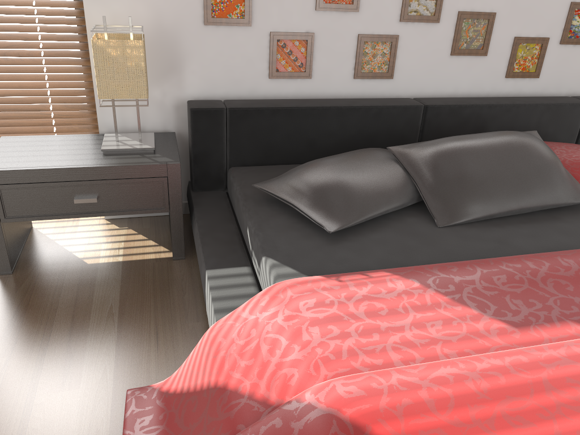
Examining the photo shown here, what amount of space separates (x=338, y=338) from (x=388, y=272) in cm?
34

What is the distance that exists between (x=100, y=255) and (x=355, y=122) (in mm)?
1245

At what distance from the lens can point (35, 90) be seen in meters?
2.33

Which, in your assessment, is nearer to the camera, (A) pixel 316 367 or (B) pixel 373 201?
(A) pixel 316 367

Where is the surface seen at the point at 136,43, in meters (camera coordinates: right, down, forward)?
(-0.55, -0.62, 1.80)

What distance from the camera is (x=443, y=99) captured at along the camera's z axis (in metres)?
2.41

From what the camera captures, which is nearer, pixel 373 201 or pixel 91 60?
pixel 373 201

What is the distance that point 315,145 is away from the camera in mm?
2279

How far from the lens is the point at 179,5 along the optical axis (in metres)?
2.06

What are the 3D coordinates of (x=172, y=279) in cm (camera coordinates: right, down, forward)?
(-46, 24, 195)

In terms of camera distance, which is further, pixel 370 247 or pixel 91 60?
pixel 91 60

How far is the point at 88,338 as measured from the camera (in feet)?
5.31

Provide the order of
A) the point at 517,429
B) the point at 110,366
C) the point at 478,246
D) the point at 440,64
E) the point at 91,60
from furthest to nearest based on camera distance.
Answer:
the point at 440,64, the point at 91,60, the point at 478,246, the point at 110,366, the point at 517,429

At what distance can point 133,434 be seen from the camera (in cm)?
128

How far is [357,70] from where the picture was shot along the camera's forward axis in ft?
7.73

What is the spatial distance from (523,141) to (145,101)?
1.58 metres

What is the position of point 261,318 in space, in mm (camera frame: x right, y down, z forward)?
(-72, 258, 1289)

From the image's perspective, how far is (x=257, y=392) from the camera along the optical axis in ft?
3.68

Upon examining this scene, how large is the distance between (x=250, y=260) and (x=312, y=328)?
2.09 feet

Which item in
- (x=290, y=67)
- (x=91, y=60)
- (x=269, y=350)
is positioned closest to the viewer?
(x=269, y=350)

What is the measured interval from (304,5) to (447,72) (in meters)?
0.81

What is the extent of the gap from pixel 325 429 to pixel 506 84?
225 centimetres

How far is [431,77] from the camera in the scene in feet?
8.12
